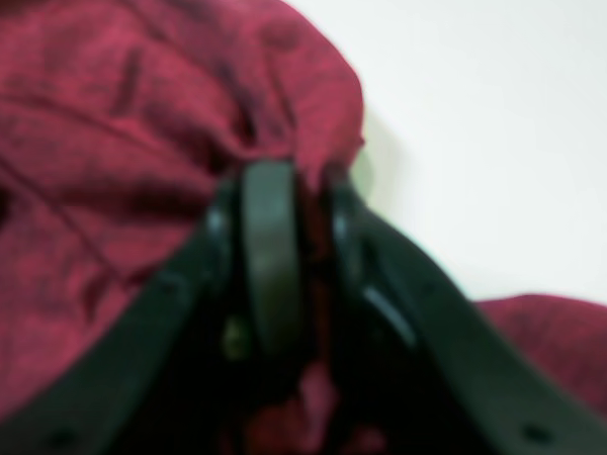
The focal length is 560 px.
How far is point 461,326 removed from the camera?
74 millimetres

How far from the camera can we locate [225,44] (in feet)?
0.46

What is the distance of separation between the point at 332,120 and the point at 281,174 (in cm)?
3.2

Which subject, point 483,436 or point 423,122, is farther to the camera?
point 423,122

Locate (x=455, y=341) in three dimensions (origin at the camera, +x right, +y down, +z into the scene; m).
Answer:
(0.020, 0.015, 0.071)

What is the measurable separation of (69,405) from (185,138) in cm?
8.1

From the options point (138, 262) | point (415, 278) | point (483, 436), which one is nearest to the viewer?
point (483, 436)

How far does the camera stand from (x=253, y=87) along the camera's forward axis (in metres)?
0.13

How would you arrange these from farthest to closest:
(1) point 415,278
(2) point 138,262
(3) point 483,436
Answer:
1. (2) point 138,262
2. (1) point 415,278
3. (3) point 483,436

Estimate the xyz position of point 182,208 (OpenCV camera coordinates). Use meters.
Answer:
(-0.027, -0.004, 0.126)

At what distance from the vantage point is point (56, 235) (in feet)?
0.41

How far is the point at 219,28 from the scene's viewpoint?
14.0 cm

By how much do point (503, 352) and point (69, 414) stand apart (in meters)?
0.05

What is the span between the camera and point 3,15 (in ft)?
0.48

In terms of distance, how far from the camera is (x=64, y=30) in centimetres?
14.6

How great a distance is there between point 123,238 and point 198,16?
6.0 cm

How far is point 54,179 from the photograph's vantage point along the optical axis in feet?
0.42

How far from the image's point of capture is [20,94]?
0.457 ft

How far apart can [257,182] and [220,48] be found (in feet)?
0.18

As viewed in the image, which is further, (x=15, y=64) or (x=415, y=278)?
(x=15, y=64)

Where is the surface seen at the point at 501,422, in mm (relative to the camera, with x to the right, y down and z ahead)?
(21, 20, 57)

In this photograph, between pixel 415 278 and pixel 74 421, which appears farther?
pixel 415 278

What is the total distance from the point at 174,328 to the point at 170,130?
0.07 m
